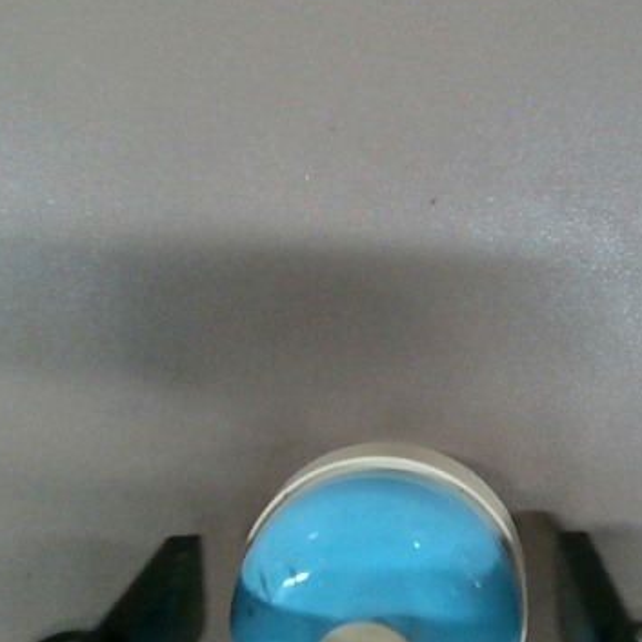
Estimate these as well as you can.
The depth of the blue bell seen at 379,593 is 123 millimetres.
